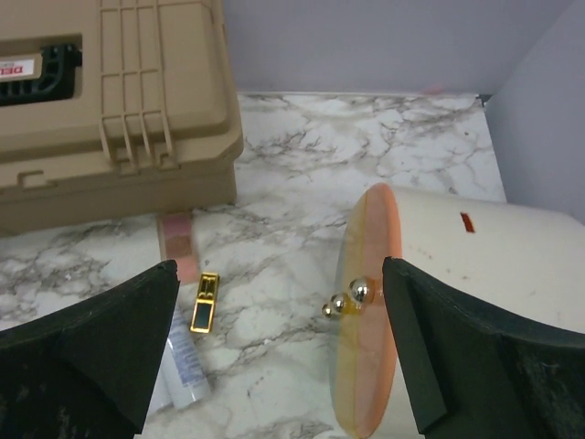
**What distance is there between the spot at pixel (343, 370) and the spot at pixel (47, 377)?
(A) 29.7 cm (B) 75.4 cm (C) 18.7 cm (D) 47.3 cm**
A

**Find the depth of the spot at pixel (47, 377).
(A) 1.0 cm (B) 7.1 cm (C) 3.8 cm (D) 2.0 cm**
B

**Say the depth of the spot at pixel (178, 212).
(A) 4.9 cm (B) 51.2 cm (C) 10.7 cm (D) 23.4 cm**
B

**Please report the distance between the lens and the spot at pixel (419, 227).
(A) 12.8 cm (B) 26.5 cm (C) 54.8 cm**
B

**Is the gap between the camera and the spot at pixel (313, 236) smaller than 89 cm?
(A) Yes (B) No**
A

**How far away from the viewer does the spot at pixel (63, 253) sit?
(A) 72.3 cm (B) 48.9 cm**
B

**Estimate the depth separation of the spot at pixel (475, 61) relative to the spot at pixel (343, 370).
(A) 5.4 cm (B) 14.4 cm (C) 23.5 cm (D) 8.9 cm**
C

